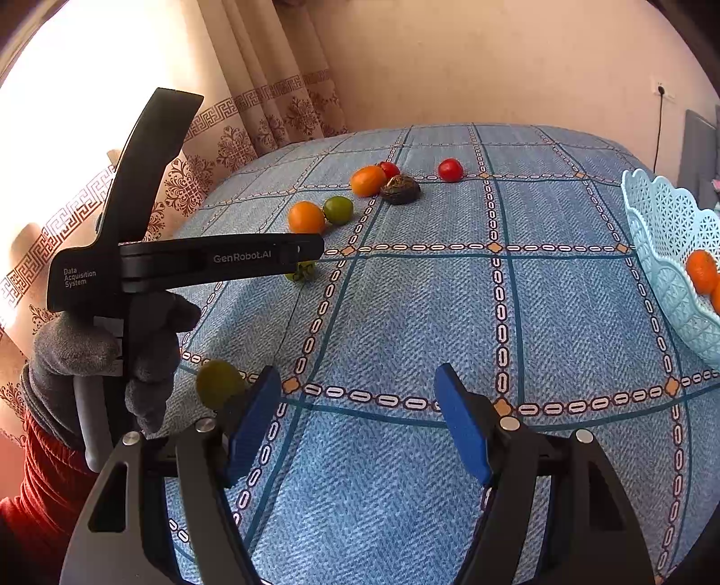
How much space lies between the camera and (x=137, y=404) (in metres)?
0.105

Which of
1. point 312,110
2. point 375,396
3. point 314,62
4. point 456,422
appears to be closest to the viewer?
point 456,422

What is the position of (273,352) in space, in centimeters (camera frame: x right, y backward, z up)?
(-6.0, -18.9, -3.9)

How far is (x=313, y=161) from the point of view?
41.7cm

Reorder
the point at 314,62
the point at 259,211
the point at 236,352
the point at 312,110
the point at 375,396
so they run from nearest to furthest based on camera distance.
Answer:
the point at 375,396
the point at 236,352
the point at 259,211
the point at 312,110
the point at 314,62

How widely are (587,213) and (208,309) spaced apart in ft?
1.264

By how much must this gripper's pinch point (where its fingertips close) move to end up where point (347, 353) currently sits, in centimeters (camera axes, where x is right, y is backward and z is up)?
(-0.8, -4.3, 0.1)

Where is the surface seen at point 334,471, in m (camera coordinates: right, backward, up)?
(-0.012, -0.124, -0.092)

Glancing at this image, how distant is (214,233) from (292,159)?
0.714ft

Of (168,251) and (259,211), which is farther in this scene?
(259,211)

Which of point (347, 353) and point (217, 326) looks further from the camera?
point (217, 326)

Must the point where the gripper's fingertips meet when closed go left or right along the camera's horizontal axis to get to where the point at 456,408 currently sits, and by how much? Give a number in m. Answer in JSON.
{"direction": "right", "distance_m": 0.034}

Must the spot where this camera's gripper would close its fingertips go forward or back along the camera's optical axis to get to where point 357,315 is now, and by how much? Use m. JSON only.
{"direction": "forward", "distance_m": 0.061}

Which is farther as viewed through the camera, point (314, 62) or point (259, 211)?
point (314, 62)

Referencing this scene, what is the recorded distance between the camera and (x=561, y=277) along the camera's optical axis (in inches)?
6.40

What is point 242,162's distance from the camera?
0.600m

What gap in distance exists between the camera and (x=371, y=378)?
15.8cm

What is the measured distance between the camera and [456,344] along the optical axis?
0.518 ft

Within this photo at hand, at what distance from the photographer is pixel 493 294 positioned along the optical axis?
17.3 centimetres

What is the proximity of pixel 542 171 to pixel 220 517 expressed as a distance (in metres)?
0.384

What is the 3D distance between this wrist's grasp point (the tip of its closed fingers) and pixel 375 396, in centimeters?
3.0

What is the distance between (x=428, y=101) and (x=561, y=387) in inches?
46.13

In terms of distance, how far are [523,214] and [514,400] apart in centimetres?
17.8

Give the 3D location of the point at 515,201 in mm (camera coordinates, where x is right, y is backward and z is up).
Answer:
(158, -234, 96)

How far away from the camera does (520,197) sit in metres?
0.235

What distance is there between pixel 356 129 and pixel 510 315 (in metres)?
1.219

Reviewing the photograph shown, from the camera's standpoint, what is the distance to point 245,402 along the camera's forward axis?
0.087m
